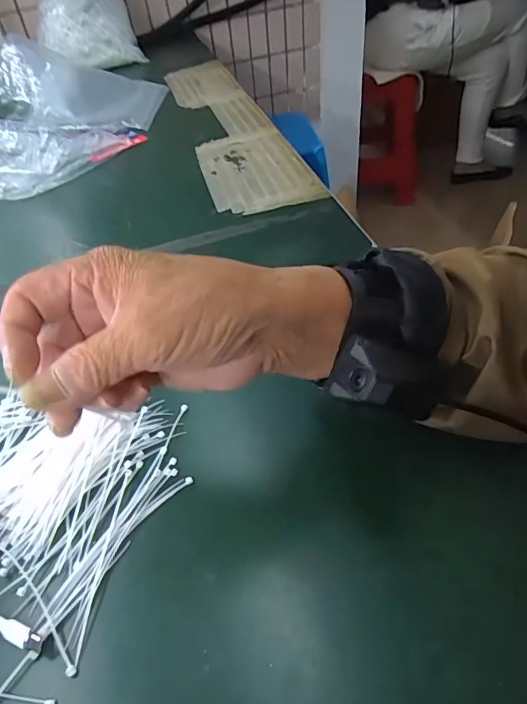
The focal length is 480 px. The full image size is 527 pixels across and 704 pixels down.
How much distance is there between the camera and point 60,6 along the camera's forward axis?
3.259ft

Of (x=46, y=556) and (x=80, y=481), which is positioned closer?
(x=46, y=556)

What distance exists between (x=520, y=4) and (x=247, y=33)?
841 millimetres

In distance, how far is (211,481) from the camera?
31.7cm

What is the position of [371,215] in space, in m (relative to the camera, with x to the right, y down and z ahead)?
(0.429, -0.545, 1.985)

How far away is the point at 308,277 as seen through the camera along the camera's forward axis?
24.5 cm

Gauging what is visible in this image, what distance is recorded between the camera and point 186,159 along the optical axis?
0.691m

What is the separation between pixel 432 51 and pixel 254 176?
4.206ft

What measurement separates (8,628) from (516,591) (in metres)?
0.281

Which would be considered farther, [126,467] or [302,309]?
[126,467]

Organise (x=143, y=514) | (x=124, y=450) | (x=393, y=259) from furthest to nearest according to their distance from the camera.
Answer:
(x=124, y=450)
(x=143, y=514)
(x=393, y=259)

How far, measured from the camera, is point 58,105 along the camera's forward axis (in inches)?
32.98

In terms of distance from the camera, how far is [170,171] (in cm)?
67.2

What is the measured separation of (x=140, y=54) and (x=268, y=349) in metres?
1.098

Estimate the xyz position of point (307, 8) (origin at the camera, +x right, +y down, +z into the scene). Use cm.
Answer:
(10.5, -86.7, 125.8)

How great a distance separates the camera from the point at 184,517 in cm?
30.0

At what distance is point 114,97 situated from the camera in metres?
0.842

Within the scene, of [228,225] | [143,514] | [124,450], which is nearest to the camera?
[143,514]

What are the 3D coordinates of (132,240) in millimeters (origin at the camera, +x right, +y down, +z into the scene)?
(-163, -135, 581)

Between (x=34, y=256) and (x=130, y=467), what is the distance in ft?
1.425

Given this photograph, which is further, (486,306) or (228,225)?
(228,225)

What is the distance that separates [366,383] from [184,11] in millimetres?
1311

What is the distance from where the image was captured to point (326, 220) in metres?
0.526
